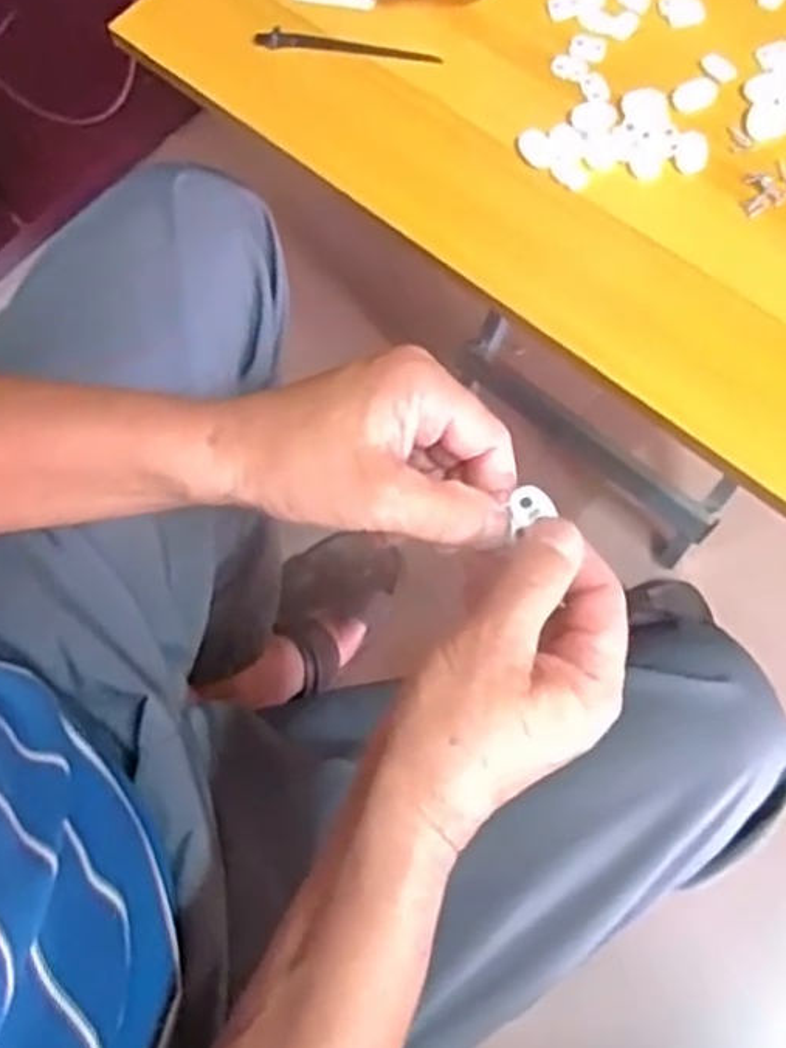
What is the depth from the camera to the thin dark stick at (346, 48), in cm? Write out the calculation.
Opposite edges: (253, 39), (440, 57)
Physical span across the line of sight ≈ 10.6 cm
Apparent span = √((440 − 253)² + (57 − 39)²) = 188 px
Focal length ≈ 940 px
Distance from the camera = focal length × physical span / apparent span = 940 × 10.6 / 188 = 53.0 cm
